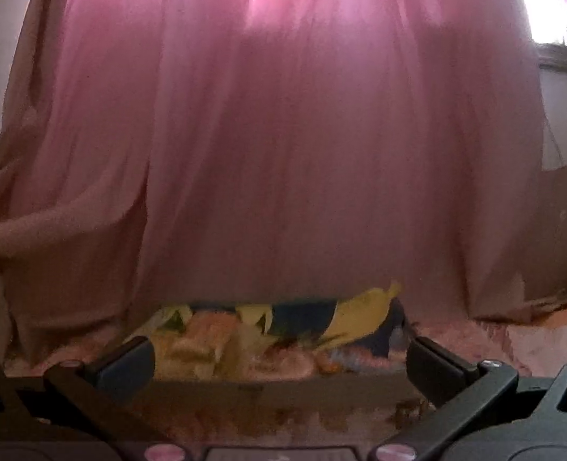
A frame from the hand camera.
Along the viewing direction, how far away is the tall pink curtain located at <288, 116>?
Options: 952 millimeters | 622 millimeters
622 millimeters
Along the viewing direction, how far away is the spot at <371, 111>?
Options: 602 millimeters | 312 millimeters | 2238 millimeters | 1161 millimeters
602 millimeters
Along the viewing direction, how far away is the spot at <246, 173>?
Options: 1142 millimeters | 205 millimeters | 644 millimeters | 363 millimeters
644 millimeters
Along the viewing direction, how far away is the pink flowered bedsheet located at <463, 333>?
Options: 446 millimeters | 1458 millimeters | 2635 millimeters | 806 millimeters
446 millimeters
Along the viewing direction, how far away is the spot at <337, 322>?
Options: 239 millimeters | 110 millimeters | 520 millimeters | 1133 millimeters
520 millimeters
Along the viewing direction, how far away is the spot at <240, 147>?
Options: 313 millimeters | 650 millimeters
650 millimeters
